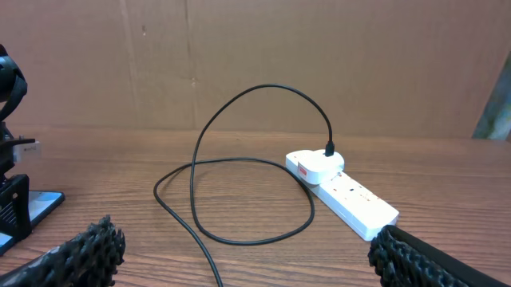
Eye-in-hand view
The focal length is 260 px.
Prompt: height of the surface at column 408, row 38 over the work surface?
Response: Its height is 217 millimetres.

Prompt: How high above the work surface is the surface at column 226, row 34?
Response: It's 220 millimetres up.

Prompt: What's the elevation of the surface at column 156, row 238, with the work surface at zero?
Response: Its height is 0 millimetres.

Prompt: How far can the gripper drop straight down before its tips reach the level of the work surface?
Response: I'd estimate 187 millimetres.

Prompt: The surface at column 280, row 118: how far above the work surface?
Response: It's 34 millimetres up.

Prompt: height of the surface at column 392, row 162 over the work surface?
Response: It's 0 millimetres up.

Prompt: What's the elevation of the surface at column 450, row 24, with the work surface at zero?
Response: Its height is 243 millimetres.

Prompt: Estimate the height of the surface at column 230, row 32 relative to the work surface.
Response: Its height is 224 millimetres.

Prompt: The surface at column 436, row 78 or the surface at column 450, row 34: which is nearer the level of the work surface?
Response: The surface at column 436, row 78 is lower.

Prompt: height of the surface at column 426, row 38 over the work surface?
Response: Its height is 217 millimetres.

